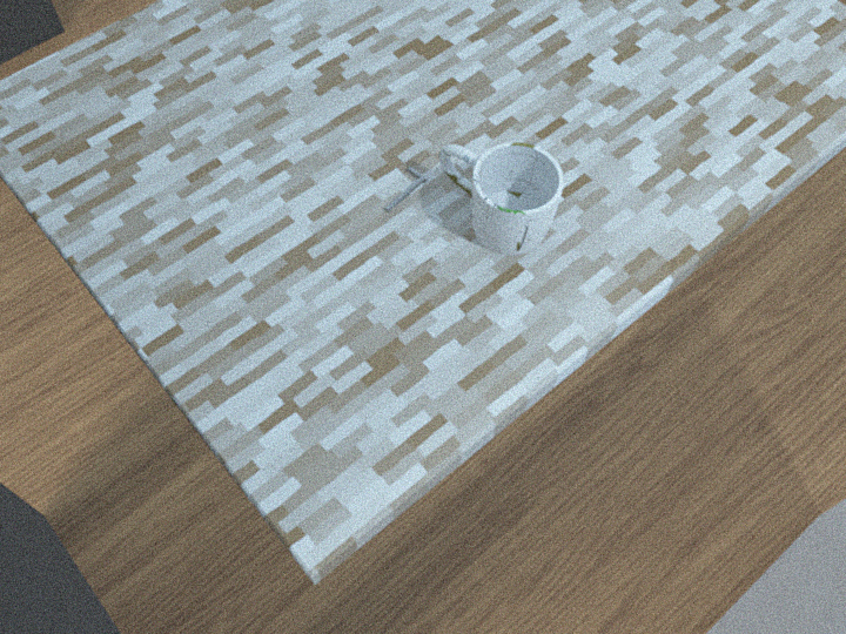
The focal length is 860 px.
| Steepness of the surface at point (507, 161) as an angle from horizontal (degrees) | 89 |
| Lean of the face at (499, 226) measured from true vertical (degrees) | 1 |
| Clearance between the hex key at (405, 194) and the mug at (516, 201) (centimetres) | 2.3 |
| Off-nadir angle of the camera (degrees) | 29 |
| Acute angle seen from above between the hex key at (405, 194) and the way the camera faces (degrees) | 40 |
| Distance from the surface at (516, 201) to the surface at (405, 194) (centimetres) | 9.8 |
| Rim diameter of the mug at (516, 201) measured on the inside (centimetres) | 6.6 |
